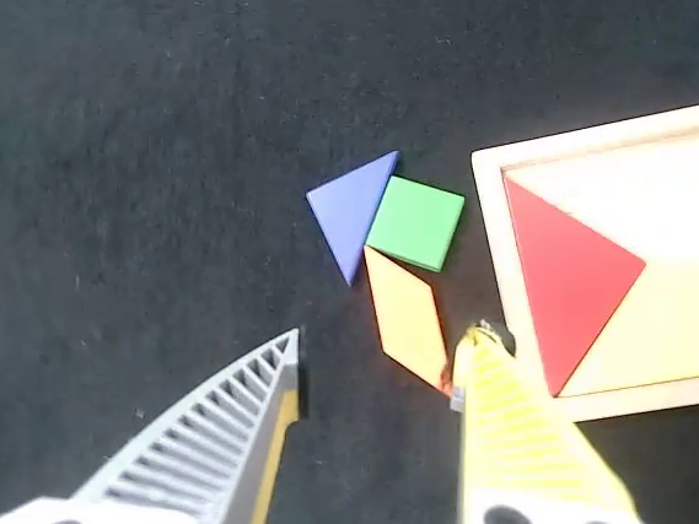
> I'd like the distance from the camera to pixel column 546, row 16. In m, please.
0.263 m
> Find the depth of the square wooden tray at pixel column 489, row 206. In m, please.
0.247 m
> What is the distance between pixel column 546, row 16 and the square wooden tray at pixel column 489, row 206, measured point to point? In m, please.
0.097 m
> How far does the camera sit from the green square at pixel column 417, row 222? In m, please.
0.246 m
> Taking depth into account, what's the distance between the purple triangle at pixel column 354, row 206 and the orange parallelogram at pixel column 406, row 315? In m, please.
0.055 m
